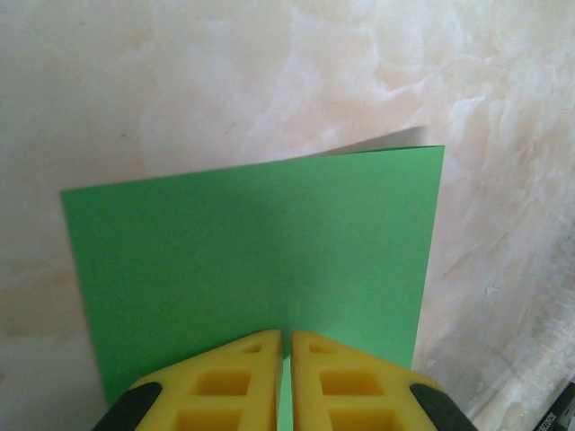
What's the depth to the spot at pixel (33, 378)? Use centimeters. Around 6.0 cm
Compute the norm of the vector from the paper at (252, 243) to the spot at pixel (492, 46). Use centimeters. Around 11.0 cm
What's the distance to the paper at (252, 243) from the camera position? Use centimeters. Around 7.8 cm
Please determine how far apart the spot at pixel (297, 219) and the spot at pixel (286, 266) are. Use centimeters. Around 1.2 cm
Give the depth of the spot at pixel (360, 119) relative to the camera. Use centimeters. Around 9.1 cm
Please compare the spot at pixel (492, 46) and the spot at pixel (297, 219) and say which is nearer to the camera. The spot at pixel (297, 219)
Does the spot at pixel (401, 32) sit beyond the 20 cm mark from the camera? No
